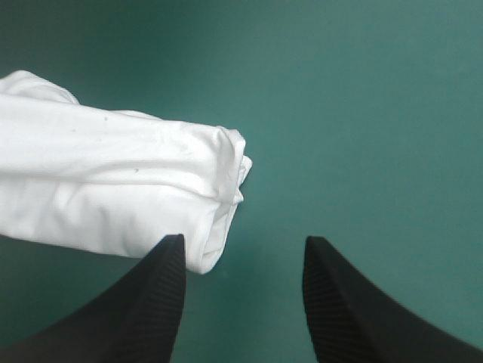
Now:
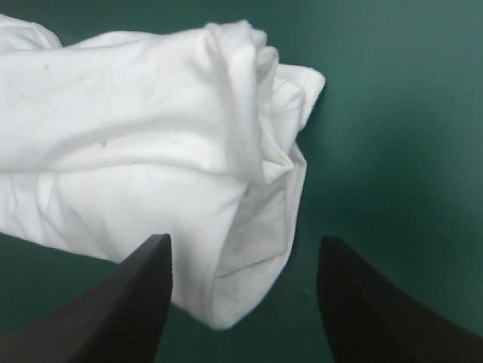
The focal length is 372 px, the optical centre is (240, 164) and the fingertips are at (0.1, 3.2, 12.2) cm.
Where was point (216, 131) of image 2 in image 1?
[209, 176]
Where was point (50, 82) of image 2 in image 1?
[107, 128]
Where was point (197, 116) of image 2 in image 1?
[203, 166]
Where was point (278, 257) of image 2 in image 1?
[217, 251]
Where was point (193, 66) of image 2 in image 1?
[209, 142]
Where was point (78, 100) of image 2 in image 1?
[133, 143]
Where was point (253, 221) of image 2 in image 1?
[211, 228]
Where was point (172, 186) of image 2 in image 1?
[180, 199]
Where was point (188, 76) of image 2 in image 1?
[206, 146]
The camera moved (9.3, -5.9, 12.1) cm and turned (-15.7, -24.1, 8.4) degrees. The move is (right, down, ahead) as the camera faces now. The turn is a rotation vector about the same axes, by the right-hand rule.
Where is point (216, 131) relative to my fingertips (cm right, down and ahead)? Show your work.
In image 1: (209, 176)
Lens distortion: small
With the camera's turn undone = (209, 176) rotated by (15.7, 24.1, -8.4) degrees = (367, 61)
Parallax in x = 367 - 216 = 151 px
Pixels from centre = 367 - 240 = 127 px
Depth = (focal length · move right - pixels from centre · move ahead) / parallax = (372 · 9.3 - 127 · 12.1) / 151 = (3459.6 - 1536.7) / 151 = 1922.9 / 151 = 12.7 cm
Right of the camera = (x - centre x) · depth / focal length = (216 - 240) · 12.7 / 372 = -0.8 cm
Down from the camera = (y - centre y) · depth / focal length = (131 - 164) · 12.7 / 372 = -1.1 cm
Offset = (right, down, depth) - fingertips = (-0.8, -1.1, 12.7) - (0.1, 3.2, 12.2) = (-0.9, -4.3, 0.5) cm
Between the fingers? no
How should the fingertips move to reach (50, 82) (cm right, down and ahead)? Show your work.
In image 1: (107, 128)
Lens distortion: small
With the camera's turn undone = (107, 128) rotated by (15.7, 24.1, -8.4) degrees = (255, 33)
Parallax in x = 255 - 50 = 205 px
Pixels from centre = 255 - 240 = 15 px
Depth = (focal length · move right - pixels from centre · move ahead) / parallax = (372 · 9.3 - 15 · 12.1) / 205 = (3459.6 - 181.5) / 205 = 3278.1 / 205 = 16.0 cm
Right of the camera = (x - centre x) · depth / focal length = (50 - 240) · 16.0 / 372 = -8.2 cm
Down from the camera = (y - centre y) · depth / focal length = (82 - 164) · 16.0 / 372 = -3.5 cm
Offset = (right, down, depth) - fingertips = (-8.2, -3.5, 16.0) - (0.1, 3.2, 12.2) = (-8.3, -6.7, 3.8) cm
Between the fingers? no
